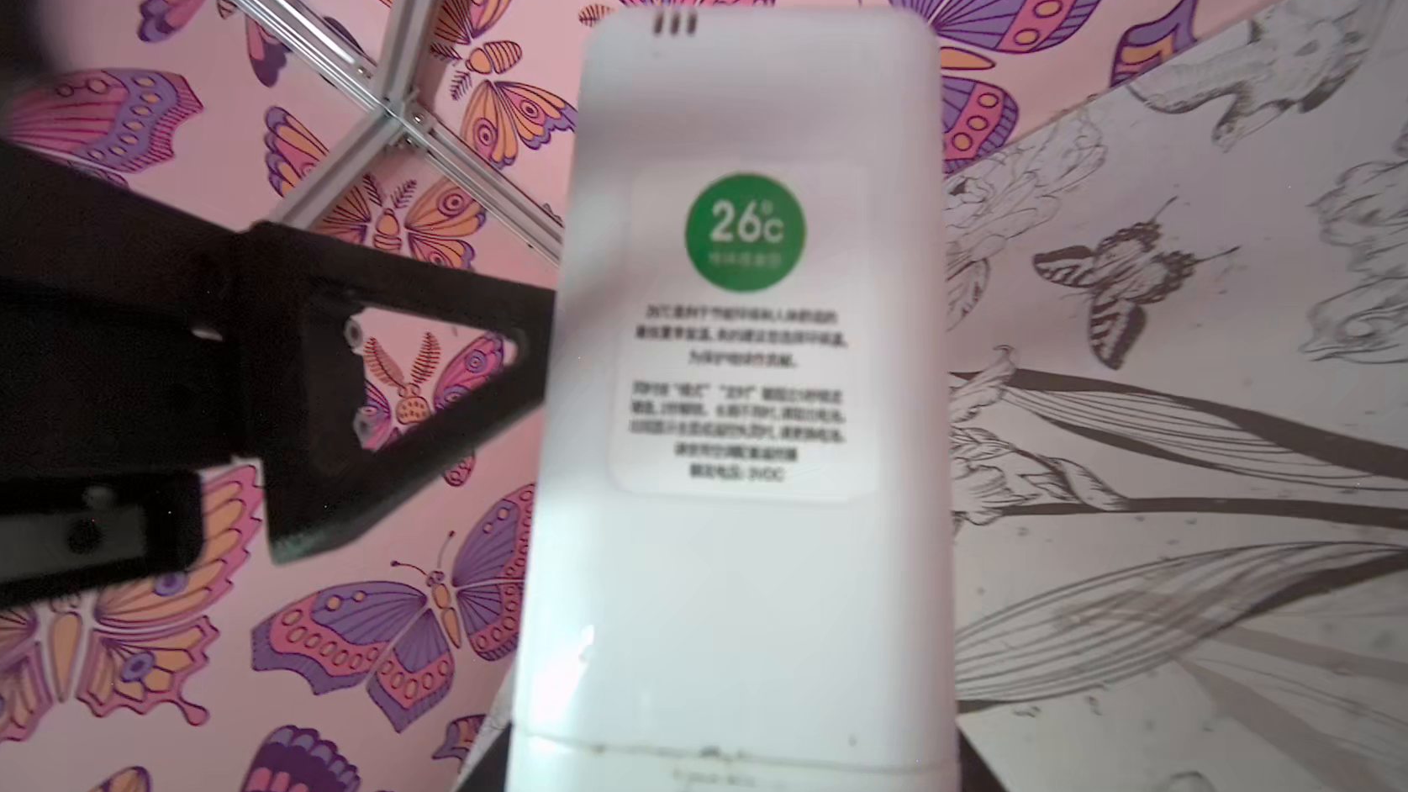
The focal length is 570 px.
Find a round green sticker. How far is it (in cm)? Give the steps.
Pixel: (748, 225)
Edge pixels: (686, 232), (805, 232)
Size in pixels = 805 - 686 = 119 px
Physical size ~ 1.6 cm
Distance = focal length * physical size / size in pixels = 570 * 1.6 / 119 = 7.7 cm
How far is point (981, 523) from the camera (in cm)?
26.7
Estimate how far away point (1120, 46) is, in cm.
37.1
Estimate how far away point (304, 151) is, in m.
0.60
